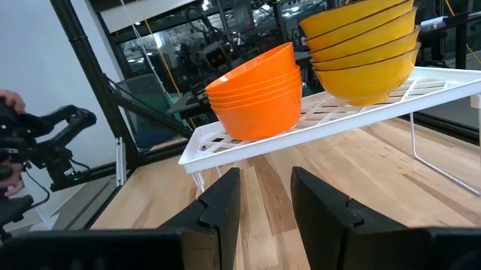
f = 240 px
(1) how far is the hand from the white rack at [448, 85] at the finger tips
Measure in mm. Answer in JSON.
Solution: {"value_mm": 301}
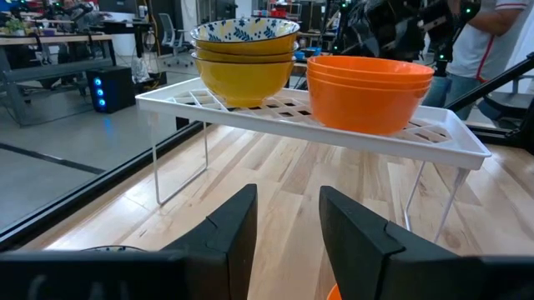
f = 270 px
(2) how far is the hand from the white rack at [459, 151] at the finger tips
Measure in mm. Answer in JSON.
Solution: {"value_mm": 174}
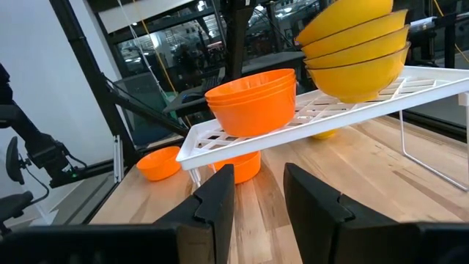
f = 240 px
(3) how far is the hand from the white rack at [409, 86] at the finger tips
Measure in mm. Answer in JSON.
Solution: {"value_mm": 302}
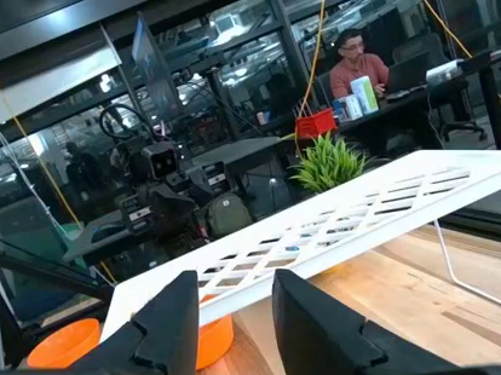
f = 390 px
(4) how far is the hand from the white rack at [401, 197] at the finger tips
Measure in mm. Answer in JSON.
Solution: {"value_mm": 284}
